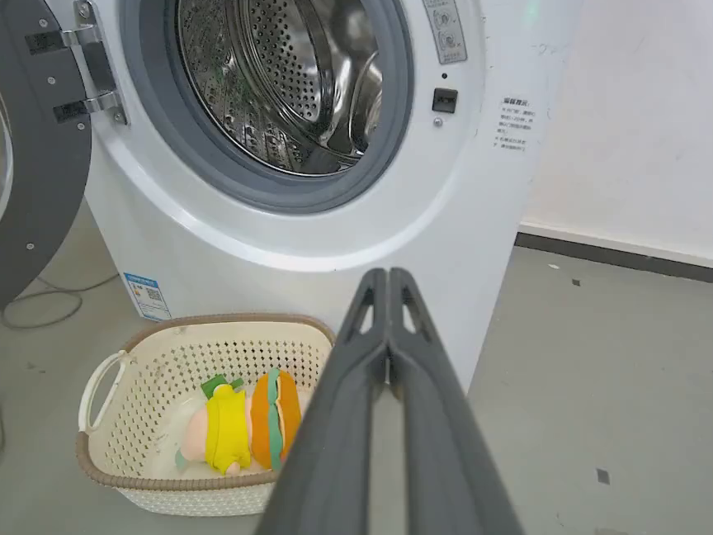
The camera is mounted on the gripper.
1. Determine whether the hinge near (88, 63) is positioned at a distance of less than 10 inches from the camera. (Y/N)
N
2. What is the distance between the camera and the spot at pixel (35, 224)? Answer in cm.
48 centimeters
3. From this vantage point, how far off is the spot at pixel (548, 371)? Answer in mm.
721 millimeters
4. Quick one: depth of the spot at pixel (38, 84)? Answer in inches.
17 inches
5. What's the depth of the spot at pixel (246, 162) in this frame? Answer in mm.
585 millimeters
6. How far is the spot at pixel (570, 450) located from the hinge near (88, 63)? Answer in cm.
84 centimeters
